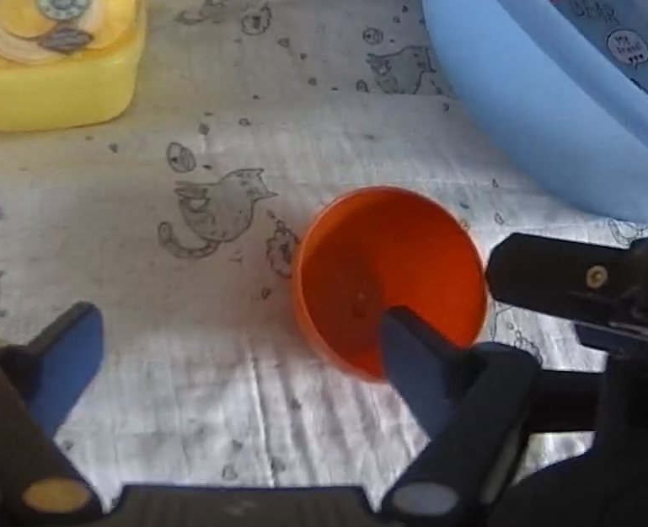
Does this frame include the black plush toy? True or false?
false
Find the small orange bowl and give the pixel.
(x=389, y=276)
